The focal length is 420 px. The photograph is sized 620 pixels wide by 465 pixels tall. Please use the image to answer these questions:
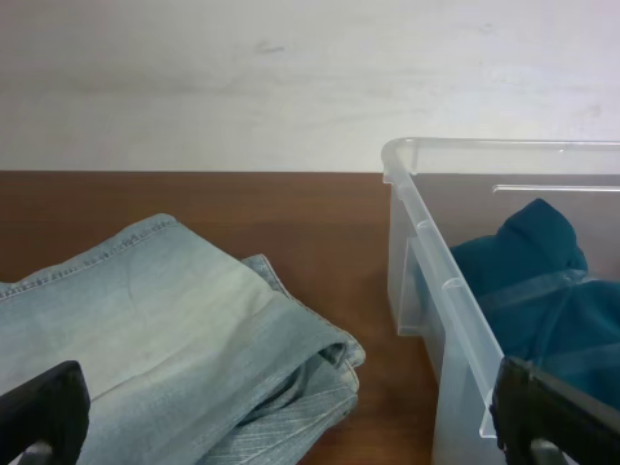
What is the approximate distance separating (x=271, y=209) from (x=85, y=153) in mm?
300

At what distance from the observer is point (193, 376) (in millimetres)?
258

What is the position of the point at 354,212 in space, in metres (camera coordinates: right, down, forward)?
(0.054, -0.024, 0.513)

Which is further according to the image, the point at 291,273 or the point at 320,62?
the point at 320,62

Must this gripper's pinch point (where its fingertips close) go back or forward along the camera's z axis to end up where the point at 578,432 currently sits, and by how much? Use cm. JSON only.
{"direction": "back", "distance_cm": 2.5}

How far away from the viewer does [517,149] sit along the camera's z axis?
1.136 ft

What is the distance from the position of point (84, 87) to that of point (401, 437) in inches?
22.01

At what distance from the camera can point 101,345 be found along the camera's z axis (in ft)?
0.94

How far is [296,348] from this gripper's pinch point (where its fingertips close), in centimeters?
16.0

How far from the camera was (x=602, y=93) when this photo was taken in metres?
0.57

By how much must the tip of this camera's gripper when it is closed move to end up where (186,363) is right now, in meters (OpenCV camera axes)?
(-0.076, 0.052, 0.176)

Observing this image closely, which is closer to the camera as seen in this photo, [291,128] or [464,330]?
[464,330]

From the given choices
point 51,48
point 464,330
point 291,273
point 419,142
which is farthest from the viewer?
point 51,48

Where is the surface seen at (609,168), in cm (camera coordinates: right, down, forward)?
(24.9, -5.3, 35.6)

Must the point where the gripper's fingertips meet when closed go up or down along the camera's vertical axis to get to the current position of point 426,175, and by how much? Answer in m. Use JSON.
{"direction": "up", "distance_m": 0.082}

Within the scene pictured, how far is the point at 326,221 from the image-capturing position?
1.617 ft

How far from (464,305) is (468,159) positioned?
0.20 meters

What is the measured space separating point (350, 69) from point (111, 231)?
1.176 ft

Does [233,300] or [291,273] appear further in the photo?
[291,273]

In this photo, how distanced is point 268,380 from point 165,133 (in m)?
0.45

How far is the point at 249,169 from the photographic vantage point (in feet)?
2.01

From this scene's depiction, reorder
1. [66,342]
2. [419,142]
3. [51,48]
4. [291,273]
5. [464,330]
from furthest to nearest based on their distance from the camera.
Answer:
1. [51,48]
2. [291,273]
3. [419,142]
4. [66,342]
5. [464,330]

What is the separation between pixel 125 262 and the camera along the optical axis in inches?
13.16

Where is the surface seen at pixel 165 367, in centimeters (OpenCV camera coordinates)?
(-9.4, 8.8, 27.0)

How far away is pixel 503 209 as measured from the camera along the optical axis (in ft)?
1.21

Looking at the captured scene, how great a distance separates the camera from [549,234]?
302 millimetres

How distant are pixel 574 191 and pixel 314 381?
0.927 ft
